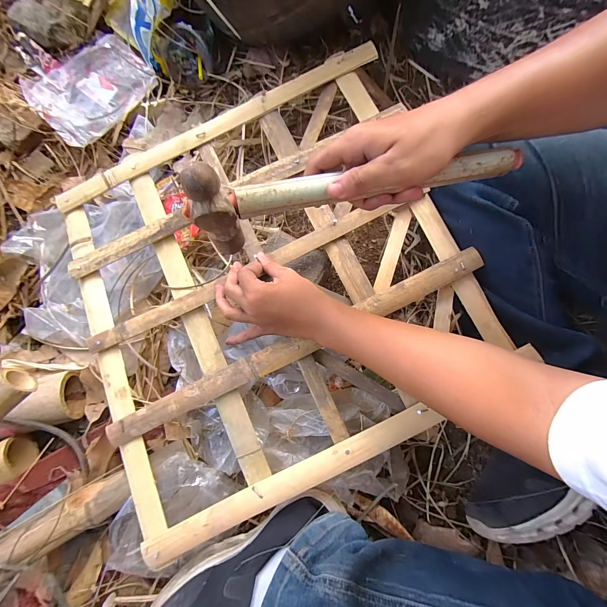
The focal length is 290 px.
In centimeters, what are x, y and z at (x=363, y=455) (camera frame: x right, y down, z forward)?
(7.0, 17.8, 34.1)

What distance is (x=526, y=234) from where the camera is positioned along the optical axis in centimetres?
35.1

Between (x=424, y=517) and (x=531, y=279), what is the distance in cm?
34.5

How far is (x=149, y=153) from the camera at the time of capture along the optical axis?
0.438 metres

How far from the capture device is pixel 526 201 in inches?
13.91

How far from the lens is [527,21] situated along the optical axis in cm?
39.0

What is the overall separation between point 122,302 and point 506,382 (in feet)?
1.679

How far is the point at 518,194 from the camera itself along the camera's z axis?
0.350m

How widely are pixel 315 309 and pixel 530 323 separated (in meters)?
0.285

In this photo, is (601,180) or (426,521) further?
(426,521)

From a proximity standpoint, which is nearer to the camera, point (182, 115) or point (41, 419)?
point (41, 419)

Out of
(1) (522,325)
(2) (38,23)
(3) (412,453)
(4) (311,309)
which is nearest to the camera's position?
(4) (311,309)

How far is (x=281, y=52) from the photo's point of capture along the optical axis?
0.543m

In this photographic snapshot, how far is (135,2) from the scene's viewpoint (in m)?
0.484

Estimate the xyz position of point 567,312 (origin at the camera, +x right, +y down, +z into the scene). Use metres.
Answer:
(0.410, 0.013, 0.450)

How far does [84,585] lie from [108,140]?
0.734 metres

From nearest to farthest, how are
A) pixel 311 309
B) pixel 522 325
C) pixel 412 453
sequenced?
pixel 311 309 → pixel 522 325 → pixel 412 453

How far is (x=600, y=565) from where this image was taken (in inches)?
13.54

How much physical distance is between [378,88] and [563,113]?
0.359 m

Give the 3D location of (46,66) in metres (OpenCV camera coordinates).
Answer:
(-0.492, -0.453, 0.556)

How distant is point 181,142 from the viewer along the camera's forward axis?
43.4 cm

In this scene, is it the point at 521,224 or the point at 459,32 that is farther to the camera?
the point at 459,32

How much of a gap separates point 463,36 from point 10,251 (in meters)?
0.794
